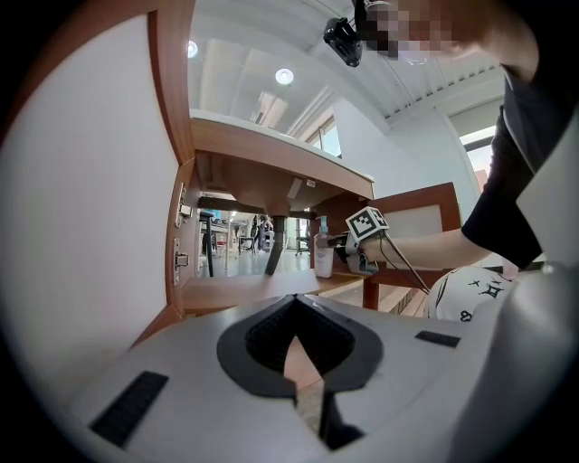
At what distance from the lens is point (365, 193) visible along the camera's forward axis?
16.55 inches

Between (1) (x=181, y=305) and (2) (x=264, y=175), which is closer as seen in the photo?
(1) (x=181, y=305)

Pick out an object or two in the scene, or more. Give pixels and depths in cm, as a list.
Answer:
- bottle (323, 259): 40.7 cm
- cabinet shelf (230, 292): 26.4 cm

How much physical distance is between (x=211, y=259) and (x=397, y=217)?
98.2 cm

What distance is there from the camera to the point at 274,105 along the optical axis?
12.438 feet

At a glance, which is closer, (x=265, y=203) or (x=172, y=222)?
(x=172, y=222)

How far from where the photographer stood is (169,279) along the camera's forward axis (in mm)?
128

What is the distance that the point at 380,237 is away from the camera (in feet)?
0.962

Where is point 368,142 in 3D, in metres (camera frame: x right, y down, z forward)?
(1.632, -1.848, 2.408)

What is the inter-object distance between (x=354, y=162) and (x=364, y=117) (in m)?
1.160

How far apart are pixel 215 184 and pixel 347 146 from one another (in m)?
3.462

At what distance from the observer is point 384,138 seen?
2096 mm

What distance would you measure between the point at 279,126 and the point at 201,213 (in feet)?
19.811

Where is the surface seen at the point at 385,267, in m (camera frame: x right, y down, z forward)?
(0.299, 0.122, 0.378)

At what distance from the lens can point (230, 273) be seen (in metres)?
1.099

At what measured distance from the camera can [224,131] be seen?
0.210 meters

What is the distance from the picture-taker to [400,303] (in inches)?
23.52

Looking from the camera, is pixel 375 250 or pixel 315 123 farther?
pixel 315 123
